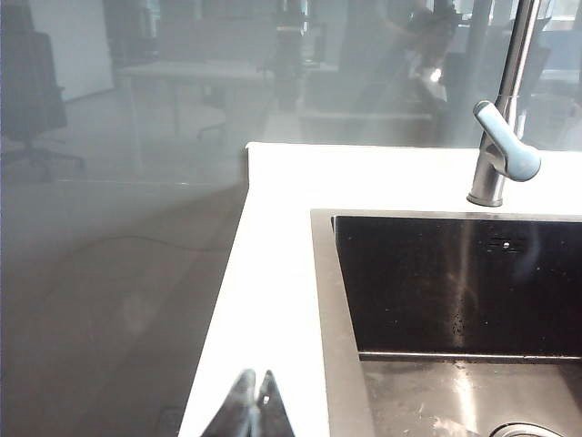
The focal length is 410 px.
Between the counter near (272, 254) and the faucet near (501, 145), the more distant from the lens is the faucet.
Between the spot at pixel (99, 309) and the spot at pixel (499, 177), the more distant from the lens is the spot at pixel (99, 309).
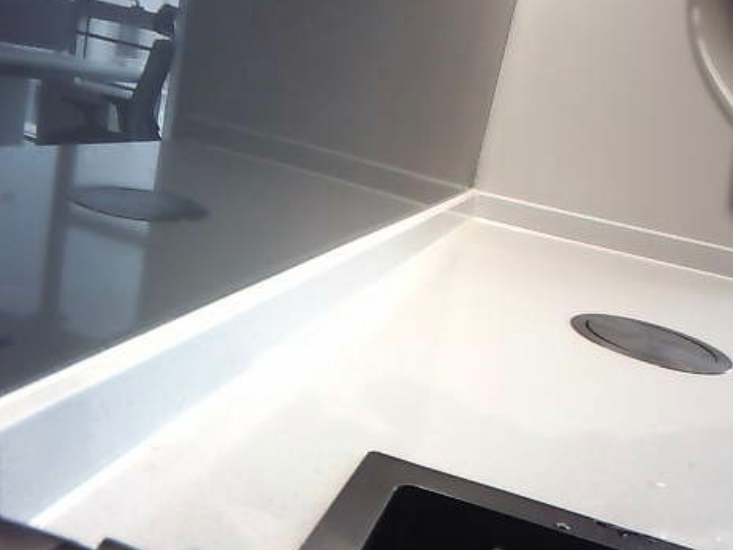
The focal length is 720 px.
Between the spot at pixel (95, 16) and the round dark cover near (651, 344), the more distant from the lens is the round dark cover near (651, 344).
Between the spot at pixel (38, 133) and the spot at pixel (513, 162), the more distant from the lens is the spot at pixel (513, 162).
